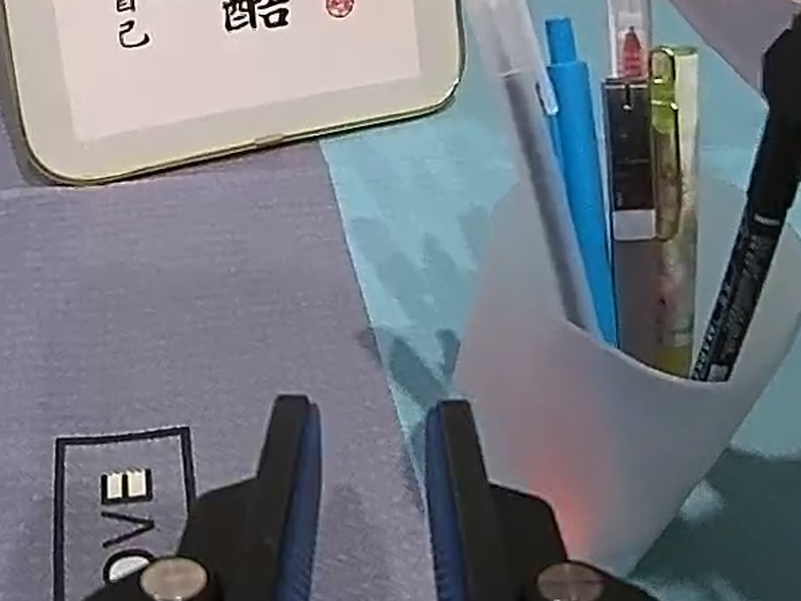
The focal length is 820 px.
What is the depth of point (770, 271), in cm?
17.2
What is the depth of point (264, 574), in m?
0.081
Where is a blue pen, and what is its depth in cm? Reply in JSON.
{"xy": [568, 77], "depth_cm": 17.6}
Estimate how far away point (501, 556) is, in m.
0.084
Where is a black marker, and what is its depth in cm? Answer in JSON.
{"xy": [784, 149], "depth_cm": 15.2}
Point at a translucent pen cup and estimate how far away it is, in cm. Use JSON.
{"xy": [613, 440], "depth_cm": 16.6}
